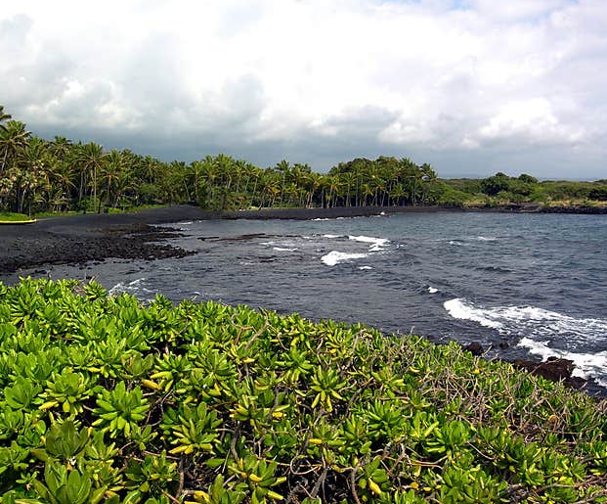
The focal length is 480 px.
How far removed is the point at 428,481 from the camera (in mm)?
3277

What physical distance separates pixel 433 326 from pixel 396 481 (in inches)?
648

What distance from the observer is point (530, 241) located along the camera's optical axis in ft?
177

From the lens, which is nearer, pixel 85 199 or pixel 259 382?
pixel 259 382

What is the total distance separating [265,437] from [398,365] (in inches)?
89.9

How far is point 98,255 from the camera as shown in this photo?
117ft

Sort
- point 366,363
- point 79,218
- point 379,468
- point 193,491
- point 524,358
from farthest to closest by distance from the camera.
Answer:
point 79,218, point 524,358, point 366,363, point 379,468, point 193,491

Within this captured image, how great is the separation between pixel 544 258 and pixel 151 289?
3079 cm

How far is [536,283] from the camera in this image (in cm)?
2915

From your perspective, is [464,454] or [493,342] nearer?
[464,454]

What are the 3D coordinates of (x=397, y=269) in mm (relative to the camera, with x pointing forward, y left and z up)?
(33317, -6302, -1267)

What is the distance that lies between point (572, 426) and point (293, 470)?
3.68m

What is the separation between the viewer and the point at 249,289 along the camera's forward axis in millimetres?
26280

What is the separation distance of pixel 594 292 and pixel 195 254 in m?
27.1

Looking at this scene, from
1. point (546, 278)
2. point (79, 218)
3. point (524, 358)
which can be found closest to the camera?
point (524, 358)

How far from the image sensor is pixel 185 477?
3.19 metres

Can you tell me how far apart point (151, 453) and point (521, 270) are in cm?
3457

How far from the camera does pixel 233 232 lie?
193 ft

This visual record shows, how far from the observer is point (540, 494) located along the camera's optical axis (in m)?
3.87

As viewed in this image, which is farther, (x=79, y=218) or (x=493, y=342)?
(x=79, y=218)

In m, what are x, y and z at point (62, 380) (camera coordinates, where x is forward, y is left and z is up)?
(3.04, 1.61, -0.85)

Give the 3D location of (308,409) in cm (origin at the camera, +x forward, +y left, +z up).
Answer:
(417, -4, -139)

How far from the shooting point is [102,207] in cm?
7115
